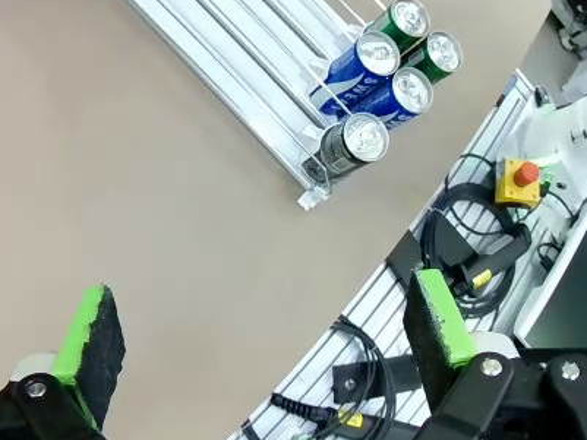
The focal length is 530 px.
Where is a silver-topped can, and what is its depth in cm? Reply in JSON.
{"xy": [354, 143], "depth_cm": 52.1}
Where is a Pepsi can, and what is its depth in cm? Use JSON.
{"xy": [363, 67], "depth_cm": 53.4}
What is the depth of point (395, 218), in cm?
65.1
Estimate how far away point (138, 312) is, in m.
0.545
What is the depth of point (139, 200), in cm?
57.7
